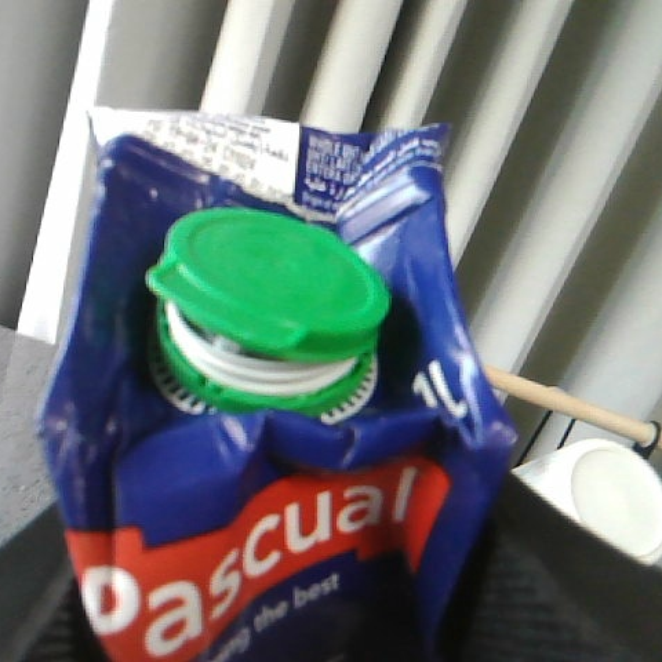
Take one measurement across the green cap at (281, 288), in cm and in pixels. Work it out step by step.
Actual size: about 2.6 cm
Endpoints: (165, 247), (380, 323)
Apparent size = sqrt((380 - 165)^2 + (323 - 247)^2) = 228 px
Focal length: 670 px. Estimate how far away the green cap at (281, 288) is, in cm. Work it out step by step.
Distance = focal length * actual size / apparent size = 670 * 2.6 / 228 = 7.6 cm
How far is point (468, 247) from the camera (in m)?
0.58
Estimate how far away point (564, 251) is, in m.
0.54
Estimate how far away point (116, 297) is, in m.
0.08
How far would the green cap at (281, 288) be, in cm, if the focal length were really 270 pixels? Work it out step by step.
Distance = focal length * actual size / apparent size = 270 * 2.6 / 228 = 3.1 cm
